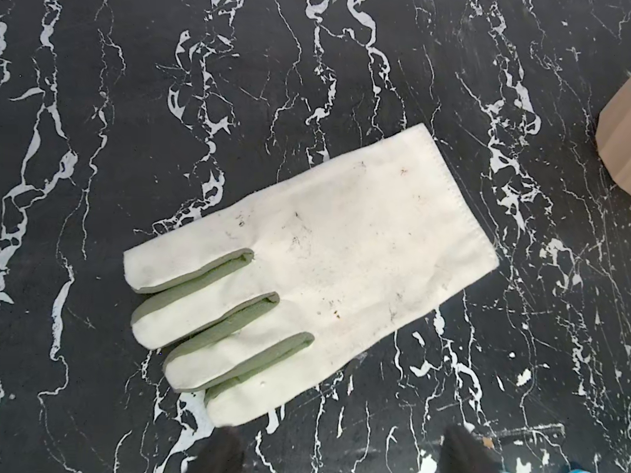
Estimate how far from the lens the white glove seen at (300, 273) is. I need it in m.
Depth: 0.285 metres.
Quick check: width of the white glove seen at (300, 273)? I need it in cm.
Around 13.3 centimetres across.
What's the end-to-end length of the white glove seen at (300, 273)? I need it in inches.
I'd guess 9.3 inches.
